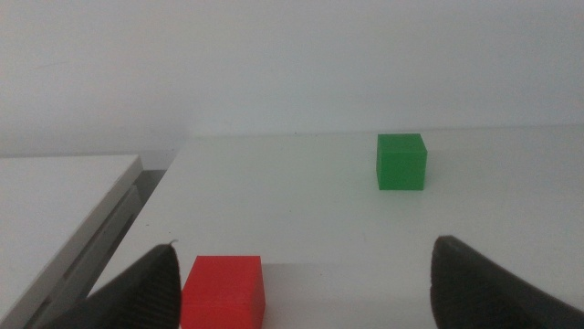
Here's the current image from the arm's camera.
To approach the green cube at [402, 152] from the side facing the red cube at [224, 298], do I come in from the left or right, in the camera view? left
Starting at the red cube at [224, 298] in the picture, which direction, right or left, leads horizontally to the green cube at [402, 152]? right
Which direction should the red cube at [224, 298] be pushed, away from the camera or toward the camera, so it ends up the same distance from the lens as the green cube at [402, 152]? away from the camera
